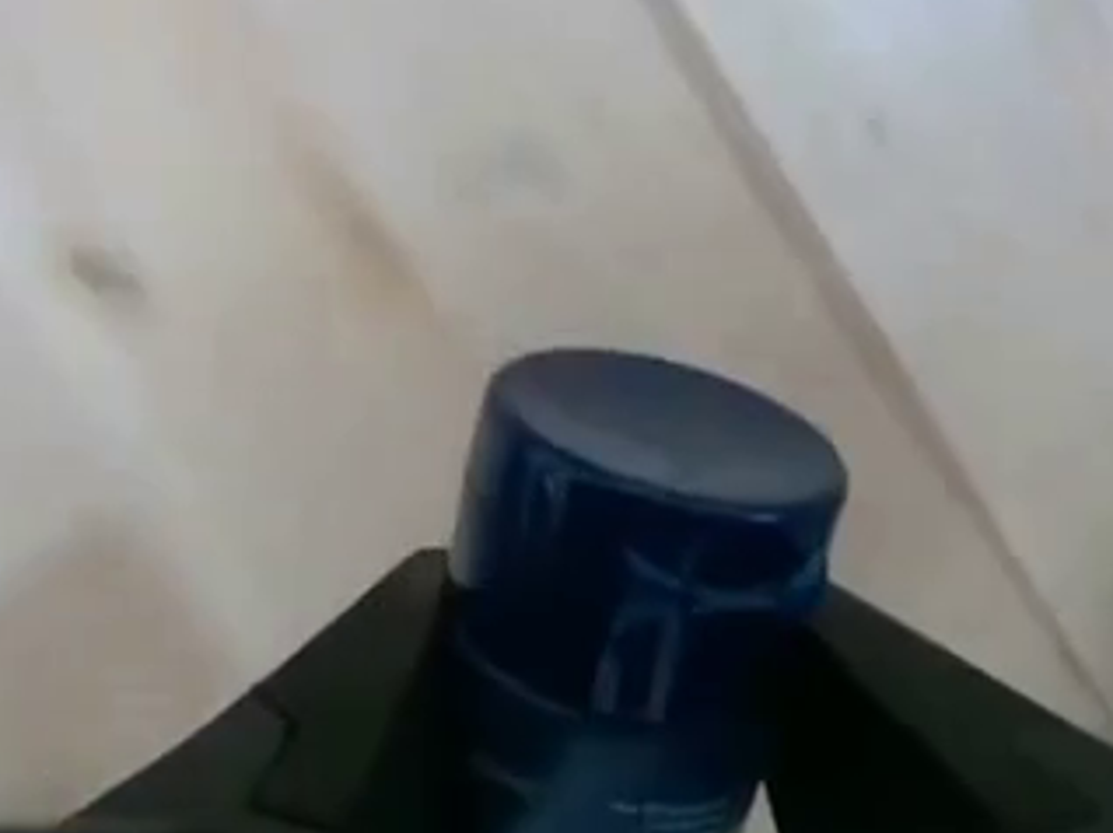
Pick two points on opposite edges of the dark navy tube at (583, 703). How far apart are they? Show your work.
Actual size ≈ 2.4 cm
Opposite edges: (459, 679), (765, 738)
Size in the image = √((765 - 459)² + (738 - 679)²) = 312 px
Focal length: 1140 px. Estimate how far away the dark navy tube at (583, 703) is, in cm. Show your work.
Distance = focal length · actual size / size in the image = 1140 · 2.4 / 312 = 8.8 cm
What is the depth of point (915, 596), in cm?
13.8
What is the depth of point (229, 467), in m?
0.15
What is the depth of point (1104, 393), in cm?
13.1
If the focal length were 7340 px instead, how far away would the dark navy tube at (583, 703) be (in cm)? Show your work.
Distance = focal length · actual size / size in the image = 7340 · 2.4 / 312 = 56.5 cm
